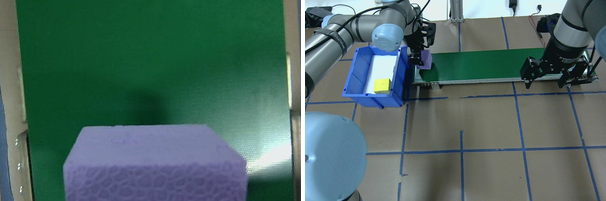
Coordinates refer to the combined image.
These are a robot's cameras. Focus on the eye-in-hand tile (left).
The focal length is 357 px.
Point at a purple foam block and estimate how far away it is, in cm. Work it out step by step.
Position in the image: (155, 199)
Edge pixels: (66, 198), (245, 198)
Apparent size = 245 - 66 = 179 px
Physical size ≈ 6.2 cm
Distance from the camera = focal length × physical size / apparent size = 357 × 6.2 / 179 = 12.4 cm
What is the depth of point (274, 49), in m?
0.197
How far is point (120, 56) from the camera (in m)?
0.198
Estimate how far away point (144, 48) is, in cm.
19.8
